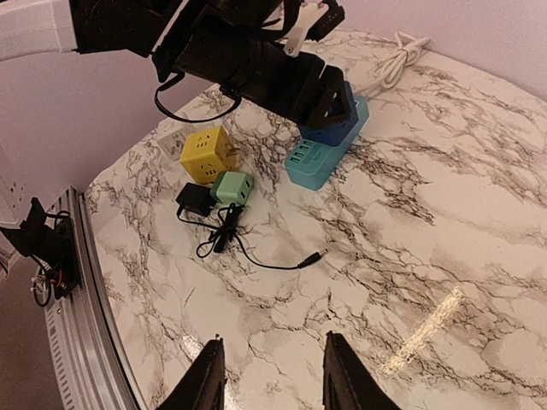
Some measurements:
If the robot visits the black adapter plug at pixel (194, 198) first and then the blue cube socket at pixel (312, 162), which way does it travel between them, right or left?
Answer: right
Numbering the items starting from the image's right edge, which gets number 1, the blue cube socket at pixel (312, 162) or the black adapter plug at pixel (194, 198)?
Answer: the blue cube socket
